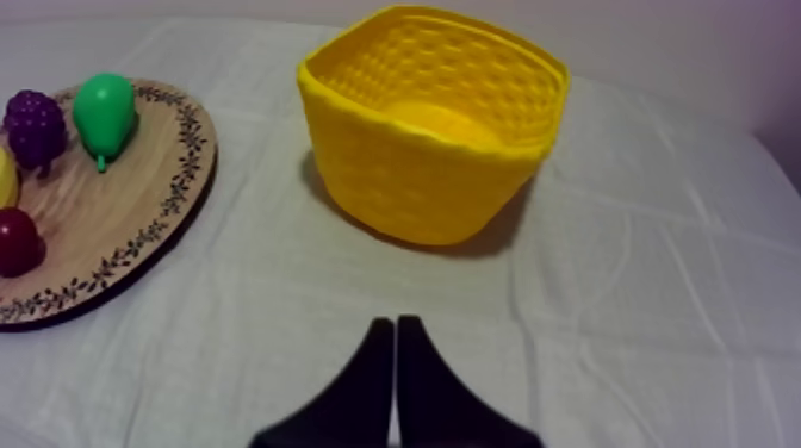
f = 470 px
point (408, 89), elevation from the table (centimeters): 2
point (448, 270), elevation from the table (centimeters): 0
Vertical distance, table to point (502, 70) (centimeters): 7
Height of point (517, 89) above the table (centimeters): 6
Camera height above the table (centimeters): 26
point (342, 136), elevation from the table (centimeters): 8
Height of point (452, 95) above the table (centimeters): 2
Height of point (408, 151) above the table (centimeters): 9
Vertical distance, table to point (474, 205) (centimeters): 6
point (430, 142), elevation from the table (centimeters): 10
